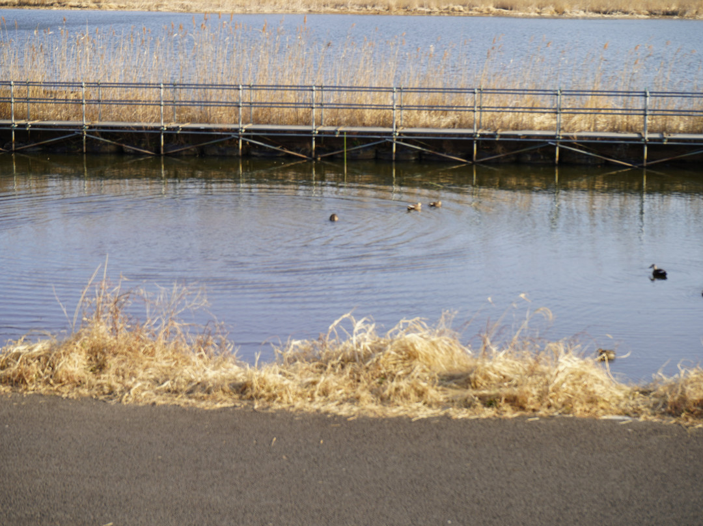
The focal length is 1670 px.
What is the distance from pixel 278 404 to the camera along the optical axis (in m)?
10.0

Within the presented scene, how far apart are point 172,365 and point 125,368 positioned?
14.9 inches

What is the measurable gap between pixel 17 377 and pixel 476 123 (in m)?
27.3

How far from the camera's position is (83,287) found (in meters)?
17.9

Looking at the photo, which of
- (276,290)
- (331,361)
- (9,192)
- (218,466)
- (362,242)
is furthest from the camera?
(9,192)

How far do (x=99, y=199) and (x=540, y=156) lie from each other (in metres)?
12.6

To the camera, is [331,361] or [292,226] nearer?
[331,361]

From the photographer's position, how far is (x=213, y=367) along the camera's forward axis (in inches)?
443

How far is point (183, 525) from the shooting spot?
289 inches

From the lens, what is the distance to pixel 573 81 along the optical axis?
5228 cm

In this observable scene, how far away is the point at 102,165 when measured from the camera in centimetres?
3659

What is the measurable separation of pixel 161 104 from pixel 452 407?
29.6 meters

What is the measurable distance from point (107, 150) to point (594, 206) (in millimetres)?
15767

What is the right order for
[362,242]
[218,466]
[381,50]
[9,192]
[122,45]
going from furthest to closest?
[381,50]
[122,45]
[9,192]
[362,242]
[218,466]

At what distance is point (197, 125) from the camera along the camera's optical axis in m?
38.6

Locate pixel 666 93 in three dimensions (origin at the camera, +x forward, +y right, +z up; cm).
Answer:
(3478, 657, 353)

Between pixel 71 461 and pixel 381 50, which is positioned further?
pixel 381 50

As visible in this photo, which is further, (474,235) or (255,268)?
(474,235)

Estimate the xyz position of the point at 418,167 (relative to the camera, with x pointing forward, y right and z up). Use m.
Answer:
(36.28, 1.46, 2.07)

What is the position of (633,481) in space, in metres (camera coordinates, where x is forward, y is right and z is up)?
(8.16, 1.38, -1.07)

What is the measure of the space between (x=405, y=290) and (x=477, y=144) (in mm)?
19882

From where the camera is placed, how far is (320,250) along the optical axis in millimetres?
21219

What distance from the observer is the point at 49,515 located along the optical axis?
7.44 meters
